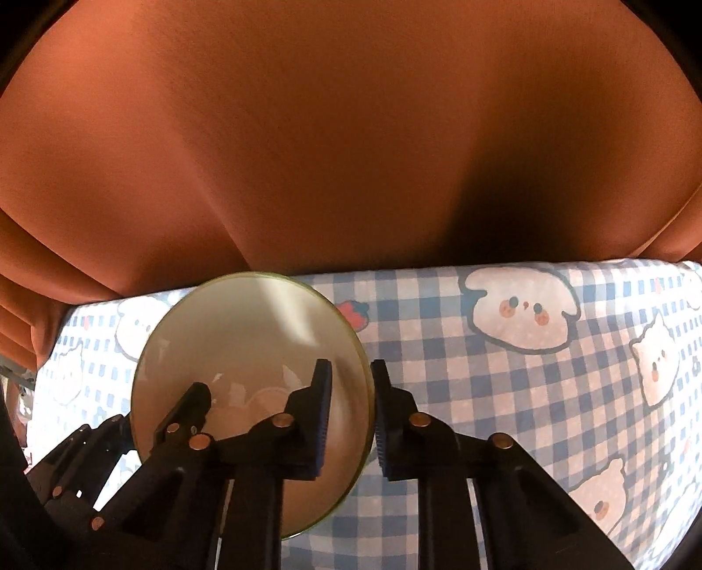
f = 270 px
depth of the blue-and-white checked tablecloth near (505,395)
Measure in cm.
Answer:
14.5 centimetres
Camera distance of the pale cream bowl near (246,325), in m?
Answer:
0.143 metres
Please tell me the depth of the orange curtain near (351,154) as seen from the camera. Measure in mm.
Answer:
114 millimetres
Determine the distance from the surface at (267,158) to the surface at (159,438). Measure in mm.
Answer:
141 millimetres
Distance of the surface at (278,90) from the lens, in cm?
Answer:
8.4 centimetres
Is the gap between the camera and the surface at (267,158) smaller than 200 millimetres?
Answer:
yes
